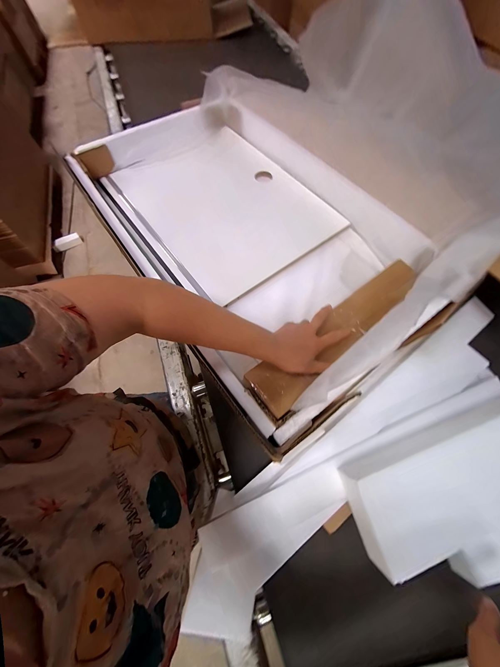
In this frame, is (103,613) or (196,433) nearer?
(103,613)

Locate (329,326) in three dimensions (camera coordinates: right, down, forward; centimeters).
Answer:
(13.8, -1.3, 41.1)

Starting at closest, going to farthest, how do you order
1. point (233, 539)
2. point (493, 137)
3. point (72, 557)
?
point (72, 557) < point (233, 539) < point (493, 137)

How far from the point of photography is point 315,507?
16.30 inches

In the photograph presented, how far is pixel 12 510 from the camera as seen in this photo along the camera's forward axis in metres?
0.14

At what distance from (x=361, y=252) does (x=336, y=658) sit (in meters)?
0.77

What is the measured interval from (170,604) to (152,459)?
11.8 centimetres

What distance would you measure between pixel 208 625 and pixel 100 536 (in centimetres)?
35.0

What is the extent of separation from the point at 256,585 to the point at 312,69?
1.56m

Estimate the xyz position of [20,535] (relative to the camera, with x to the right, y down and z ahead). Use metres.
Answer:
(-0.129, 0.114, 0.134)

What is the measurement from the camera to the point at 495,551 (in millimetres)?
386

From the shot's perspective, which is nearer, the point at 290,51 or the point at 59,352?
the point at 59,352

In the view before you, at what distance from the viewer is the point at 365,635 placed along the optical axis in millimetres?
387

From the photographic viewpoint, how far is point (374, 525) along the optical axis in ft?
1.27

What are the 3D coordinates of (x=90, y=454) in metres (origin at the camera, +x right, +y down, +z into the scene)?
(-0.126, 0.096, 0.188)

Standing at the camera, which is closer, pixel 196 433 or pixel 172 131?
pixel 196 433

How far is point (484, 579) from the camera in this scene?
0.37m

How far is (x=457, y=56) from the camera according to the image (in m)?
0.59

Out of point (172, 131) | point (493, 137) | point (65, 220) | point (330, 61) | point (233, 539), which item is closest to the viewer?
point (233, 539)

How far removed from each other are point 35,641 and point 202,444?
39.1 cm

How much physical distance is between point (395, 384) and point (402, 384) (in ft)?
0.05

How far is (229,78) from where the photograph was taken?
0.73 m

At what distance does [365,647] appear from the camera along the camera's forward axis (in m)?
0.38
